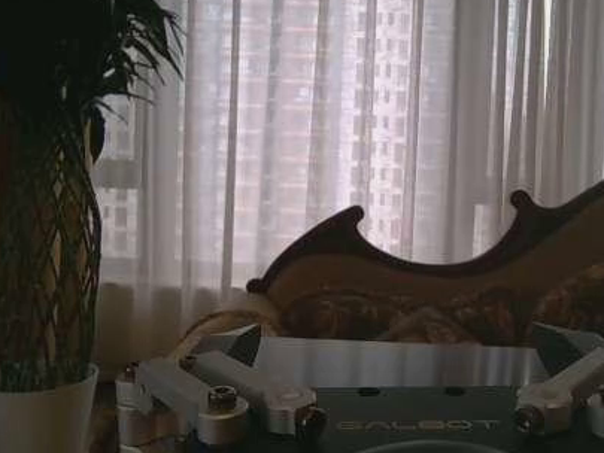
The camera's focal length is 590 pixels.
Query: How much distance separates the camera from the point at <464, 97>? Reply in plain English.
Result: I'd say 8.0 feet.
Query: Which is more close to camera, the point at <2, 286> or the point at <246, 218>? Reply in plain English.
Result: That would be the point at <2, 286>.
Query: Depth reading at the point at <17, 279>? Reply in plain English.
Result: Depth: 6.2 feet.
